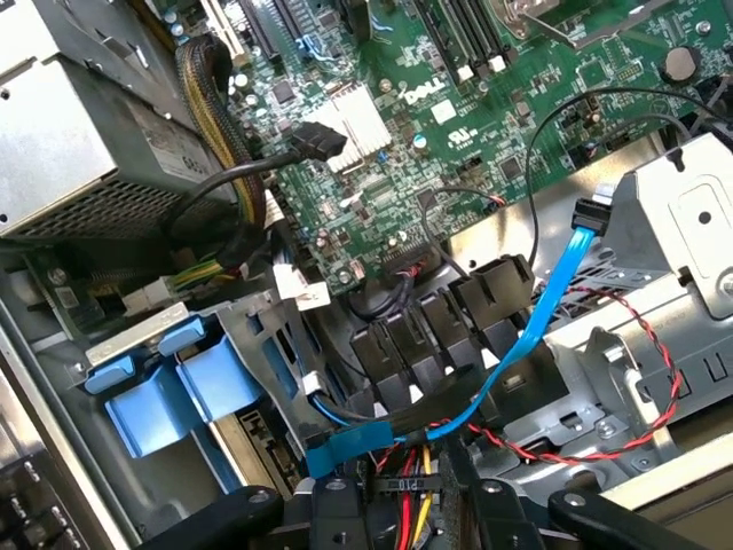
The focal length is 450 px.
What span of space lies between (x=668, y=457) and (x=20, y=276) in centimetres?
25.9

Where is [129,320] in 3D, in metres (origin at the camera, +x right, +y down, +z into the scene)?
(-0.113, 0.019, 0.215)

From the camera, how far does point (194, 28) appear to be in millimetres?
295

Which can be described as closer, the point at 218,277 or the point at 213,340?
the point at 213,340

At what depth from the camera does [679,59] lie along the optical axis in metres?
0.284

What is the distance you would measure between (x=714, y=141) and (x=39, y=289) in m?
0.311

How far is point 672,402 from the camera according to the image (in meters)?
0.166

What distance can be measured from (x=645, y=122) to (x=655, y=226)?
0.115m

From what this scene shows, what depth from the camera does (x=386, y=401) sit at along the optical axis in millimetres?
231

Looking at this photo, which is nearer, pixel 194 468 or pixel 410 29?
pixel 194 468

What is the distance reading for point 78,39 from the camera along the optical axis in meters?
0.173

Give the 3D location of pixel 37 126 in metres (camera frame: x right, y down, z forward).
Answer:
(-0.117, -0.055, 0.158)

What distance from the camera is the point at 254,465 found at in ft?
0.595

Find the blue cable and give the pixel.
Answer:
(550, 311)

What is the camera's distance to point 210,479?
233 mm

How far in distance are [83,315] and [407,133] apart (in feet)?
0.698

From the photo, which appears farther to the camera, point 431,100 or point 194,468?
point 431,100

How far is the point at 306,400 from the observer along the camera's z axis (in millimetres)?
224
